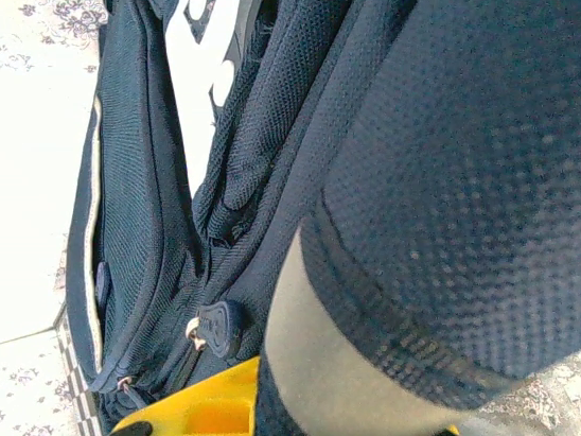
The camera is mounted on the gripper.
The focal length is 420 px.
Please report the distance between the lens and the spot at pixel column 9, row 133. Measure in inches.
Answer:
Depth: 18.6 inches.
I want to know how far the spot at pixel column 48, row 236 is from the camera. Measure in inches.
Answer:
The depth is 25.1 inches.
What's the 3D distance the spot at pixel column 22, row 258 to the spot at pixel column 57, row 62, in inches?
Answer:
Estimated: 14.1 inches.
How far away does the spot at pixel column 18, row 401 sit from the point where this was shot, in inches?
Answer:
About 28.9 inches.
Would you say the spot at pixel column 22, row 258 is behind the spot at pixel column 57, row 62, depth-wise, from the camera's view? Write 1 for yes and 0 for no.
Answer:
1
